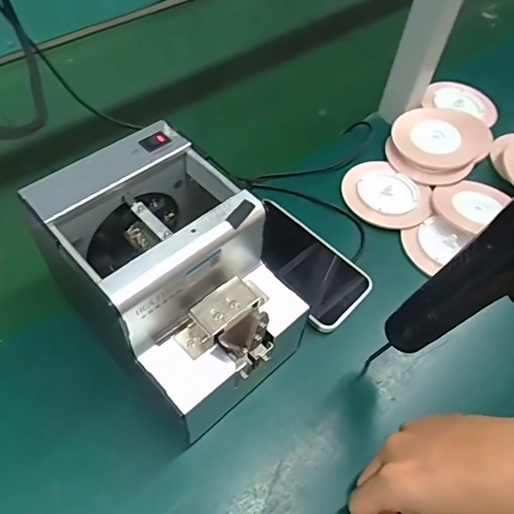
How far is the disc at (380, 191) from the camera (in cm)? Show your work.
Endpoints: (345, 174), (424, 220)
Physical size ≈ 10.5 cm
Size in pixels = √((424 - 345)² + (220 - 174)²) = 91 px
Focal length ≈ 480 px
Depth = focal length × physical size / size in pixels = 480 × 10.5 / 91 = 55.4 cm
